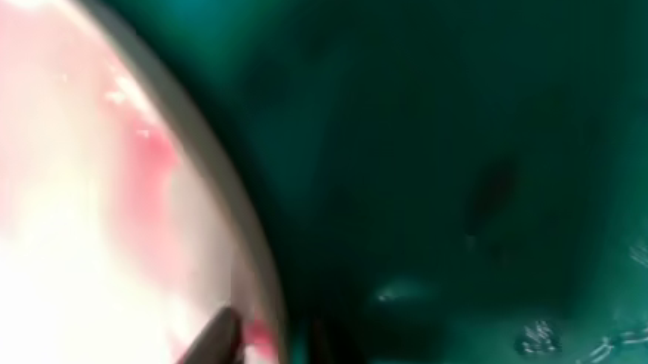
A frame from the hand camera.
(1) Which is closer to the camera if you compare pixel (233, 33) and pixel (93, 216)? Answer in JSON.
Solution: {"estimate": "pixel (233, 33)"}
(2) Length of the straight line joining pixel (555, 349) and pixel (233, 33)? Measure in meters. Answer in JSON.
Solution: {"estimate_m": 0.078}
(3) distance from camera to pixel (99, 219)? Measure in meters. Answer in JSON.
Solution: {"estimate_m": 0.102}
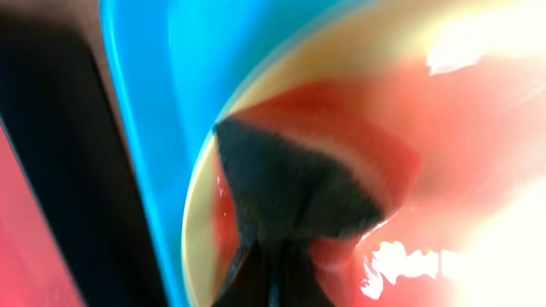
(4) Which is closer to the camera if you compare pixel (43, 33) and pixel (507, 171)? Answer in JSON.
Solution: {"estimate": "pixel (507, 171)"}
(5) Length of the straight line joining pixel (385, 74) and pixel (142, 127)? Measure in meters. Answer in JSON.
Solution: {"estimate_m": 0.089}
(6) distance from camera to pixel (210, 240)? Measure in meters. Answer in JSON.
Solution: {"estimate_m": 0.113}
